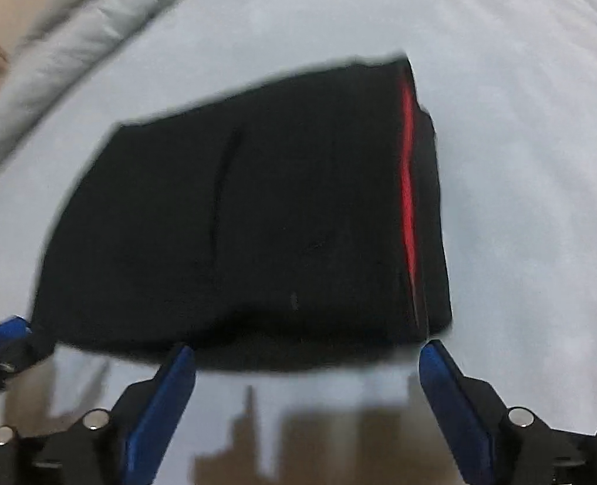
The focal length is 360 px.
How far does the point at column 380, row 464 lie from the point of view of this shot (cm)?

~14.2 cm.

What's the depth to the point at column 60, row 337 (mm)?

~217 mm.

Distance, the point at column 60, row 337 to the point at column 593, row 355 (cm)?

~33.1 cm.

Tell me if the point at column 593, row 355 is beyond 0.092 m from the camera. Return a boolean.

True

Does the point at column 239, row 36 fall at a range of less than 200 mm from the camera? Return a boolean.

False

